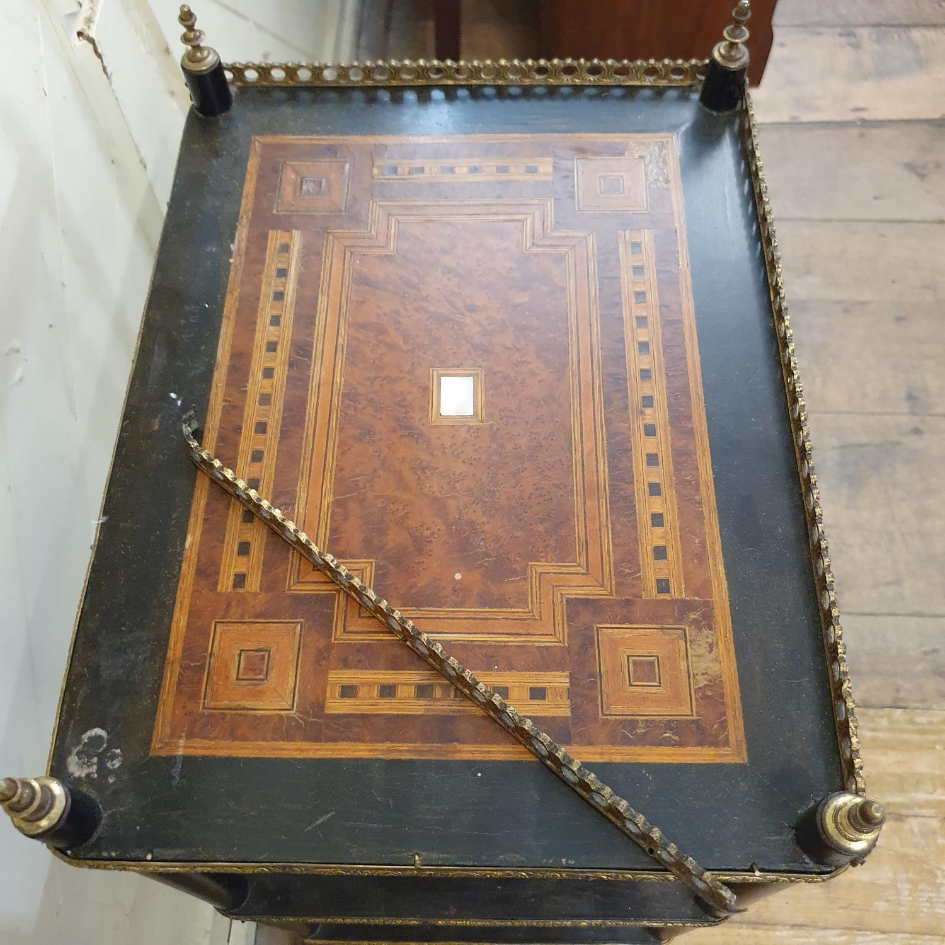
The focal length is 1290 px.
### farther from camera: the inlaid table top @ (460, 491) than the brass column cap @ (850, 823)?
Yes

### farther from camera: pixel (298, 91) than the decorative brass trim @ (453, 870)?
Yes

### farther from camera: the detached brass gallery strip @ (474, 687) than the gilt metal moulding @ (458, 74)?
No

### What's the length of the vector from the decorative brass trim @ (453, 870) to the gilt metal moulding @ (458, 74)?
It comes to 51.4 cm.

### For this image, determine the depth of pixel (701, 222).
It's 81.0 cm away.

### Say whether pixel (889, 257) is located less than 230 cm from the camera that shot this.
Yes

